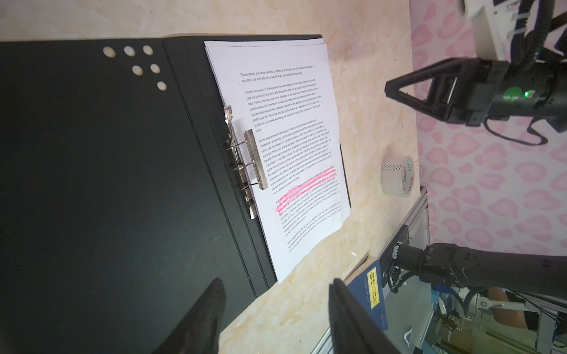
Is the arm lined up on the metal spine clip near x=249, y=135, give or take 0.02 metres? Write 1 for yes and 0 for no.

0

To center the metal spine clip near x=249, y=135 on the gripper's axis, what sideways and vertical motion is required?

2.9 centimetres left, 2.5 centimetres up

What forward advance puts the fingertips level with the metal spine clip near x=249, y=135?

16.2 centimetres

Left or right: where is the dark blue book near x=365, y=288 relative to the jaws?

right

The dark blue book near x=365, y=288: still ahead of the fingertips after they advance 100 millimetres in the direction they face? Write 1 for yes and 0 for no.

1

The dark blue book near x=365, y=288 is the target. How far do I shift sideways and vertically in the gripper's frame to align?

20.2 centimetres right, 32.1 centimetres down

